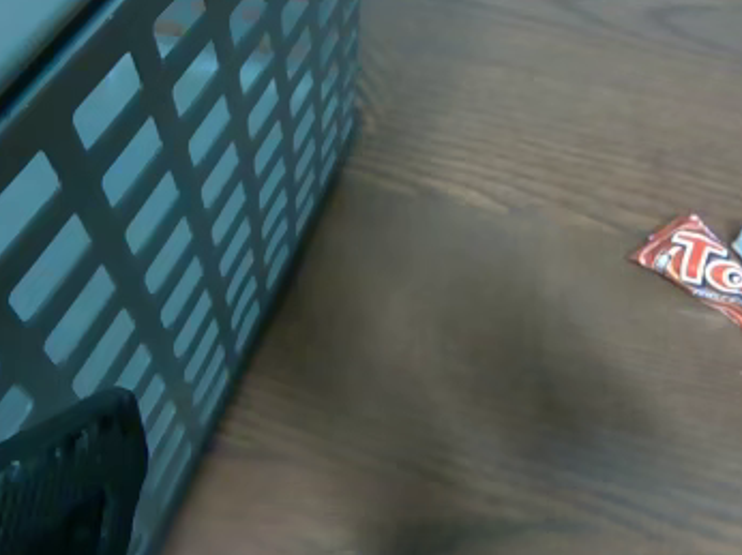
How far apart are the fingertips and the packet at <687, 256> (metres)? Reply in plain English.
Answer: Measured from the fingertips, the packet at <687, 256> is 0.340 metres away.
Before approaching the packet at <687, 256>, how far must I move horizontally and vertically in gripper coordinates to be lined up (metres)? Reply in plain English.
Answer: The sideways and vertical offset from the gripper's axis to the packet at <687, 256> is 0.128 metres right and 0.147 metres down.
